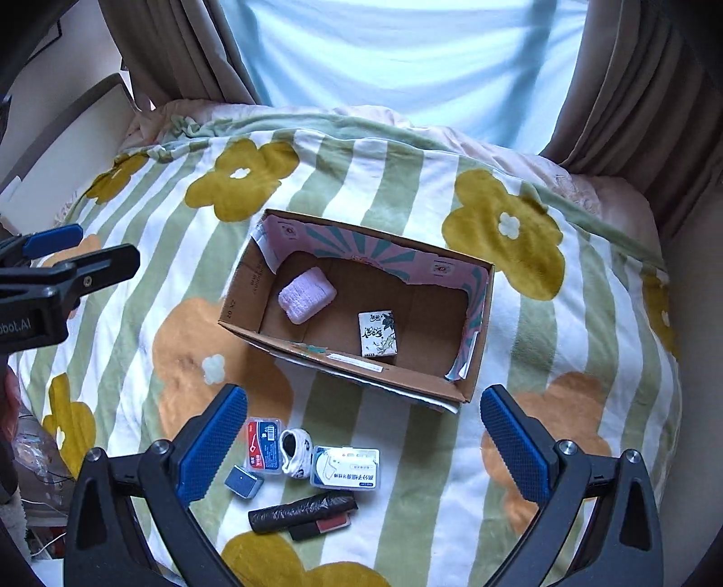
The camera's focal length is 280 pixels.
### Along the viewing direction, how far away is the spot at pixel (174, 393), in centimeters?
36.1 cm.

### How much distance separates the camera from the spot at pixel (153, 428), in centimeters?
32.2 cm.

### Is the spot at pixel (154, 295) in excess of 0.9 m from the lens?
No.

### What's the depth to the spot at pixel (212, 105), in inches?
25.6 in.

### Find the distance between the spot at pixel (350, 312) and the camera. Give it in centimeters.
41.1 cm.

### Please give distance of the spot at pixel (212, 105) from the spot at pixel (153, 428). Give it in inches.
37.8 in.

